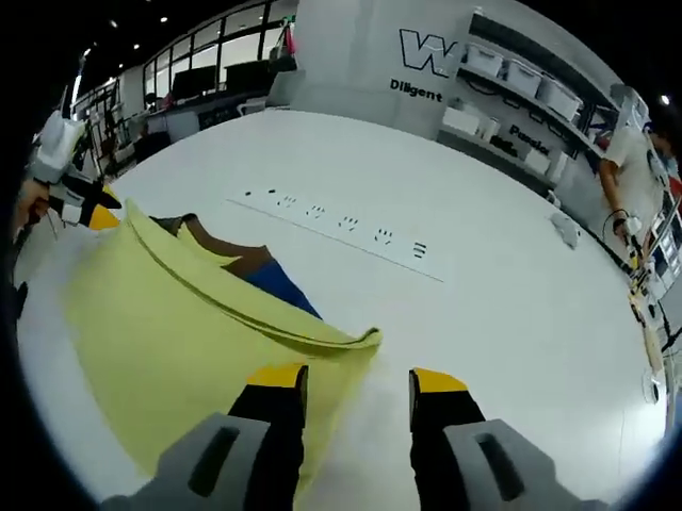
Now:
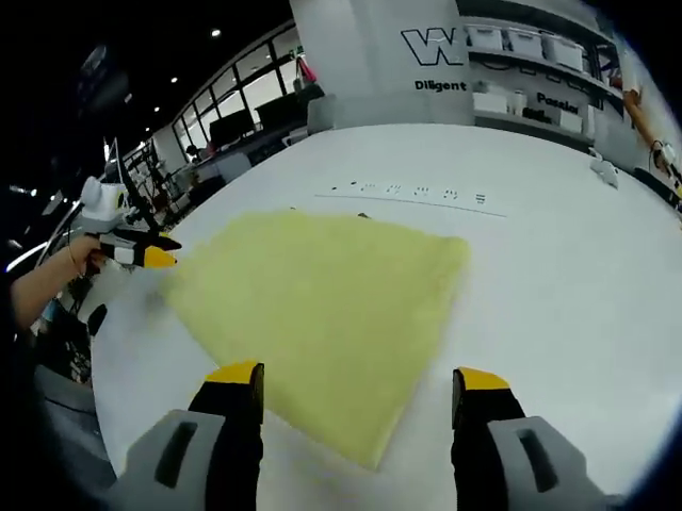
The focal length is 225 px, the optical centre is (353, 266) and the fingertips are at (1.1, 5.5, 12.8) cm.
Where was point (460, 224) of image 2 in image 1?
[383, 284]
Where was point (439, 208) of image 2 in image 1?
[363, 254]
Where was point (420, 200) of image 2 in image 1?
[342, 238]
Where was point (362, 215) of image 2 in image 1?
[264, 249]
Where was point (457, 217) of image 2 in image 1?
[382, 274]
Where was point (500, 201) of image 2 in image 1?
[442, 258]
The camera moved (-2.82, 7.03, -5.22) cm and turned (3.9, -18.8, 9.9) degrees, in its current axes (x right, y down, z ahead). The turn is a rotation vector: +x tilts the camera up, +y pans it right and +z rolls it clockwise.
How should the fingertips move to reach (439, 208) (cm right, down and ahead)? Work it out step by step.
Match in image 1: (363, 254)
Lens distortion: too large to triangulate
Estimated depth ≈ 26.1 cm
Right of the camera ≈ 10.7 cm
Down from the camera ≈ -7.3 cm
Offset = (right, down, depth) − fingertips = (10.7, -7.3, 26.1) − (1.1, 5.5, 12.8) = (9.6, -12.8, 13.3) cm
Between the fingers? no
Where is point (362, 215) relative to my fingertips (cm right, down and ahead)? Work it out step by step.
Match in image 1: (264, 249)
Lens distortion: small
With the camera's turn undone = (264, 249) rotated by (-3.9, 18.8, -9.9) degrees = (342, 273)
Disparity in y = 273 − 215 = 58 px
Pixels from centre = 273 − 266 = 7 px
Depth = (focal length × move down − pixels from centre × move ahead) / disparity = (225 × 7.03 − 7 × (-5.22)) / 58 = (1581.75 − (-36.54)) / 58 = 1618.29 / 58 = 27.9 cm
Right of the camera ≈ 1.1 cm
Down from the camera ≈ -6.5 cm
Offset = (right, down, depth) − fingertips = (1.1, -6.5, 27.9) − (1.1, 5.5, 12.8) = (0.0, -12.0, 15.1) cm
Between the fingers? no
